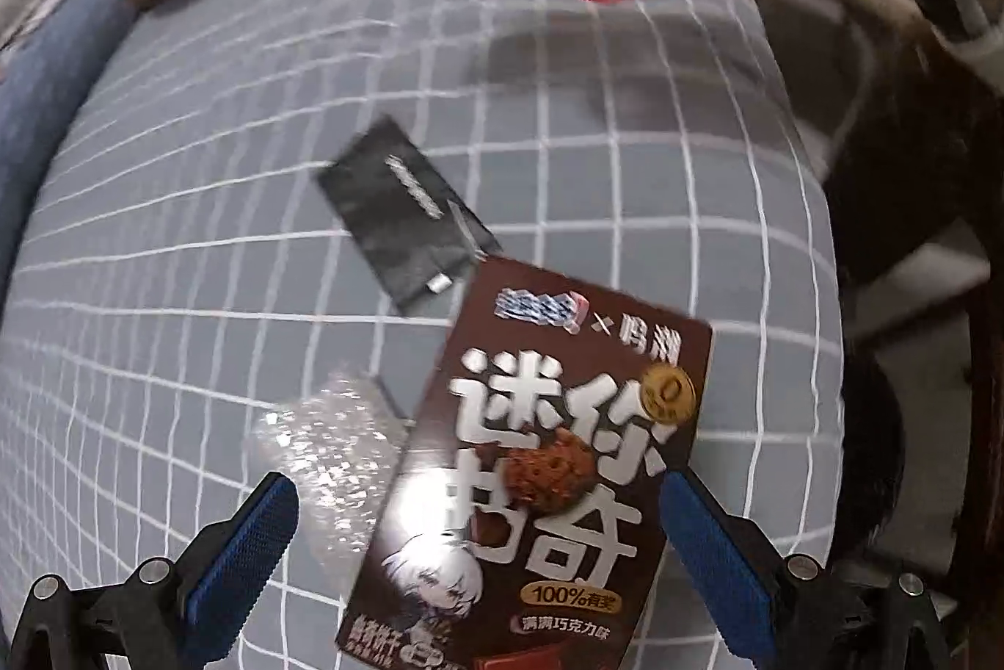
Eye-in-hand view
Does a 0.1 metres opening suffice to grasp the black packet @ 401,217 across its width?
yes
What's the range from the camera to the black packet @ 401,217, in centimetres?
22.6 centimetres
